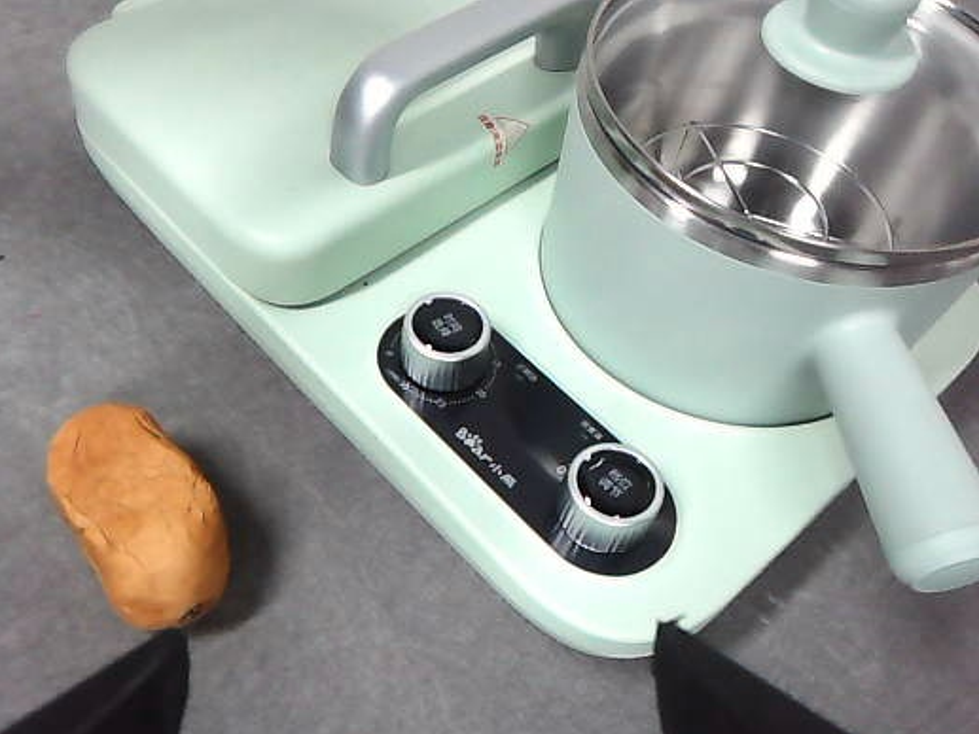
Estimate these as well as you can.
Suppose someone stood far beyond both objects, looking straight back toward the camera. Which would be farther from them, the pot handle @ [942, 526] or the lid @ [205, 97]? the pot handle
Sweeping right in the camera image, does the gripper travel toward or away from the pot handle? toward
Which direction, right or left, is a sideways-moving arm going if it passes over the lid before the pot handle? right
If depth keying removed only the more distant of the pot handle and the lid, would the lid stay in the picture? no
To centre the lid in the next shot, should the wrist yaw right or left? left
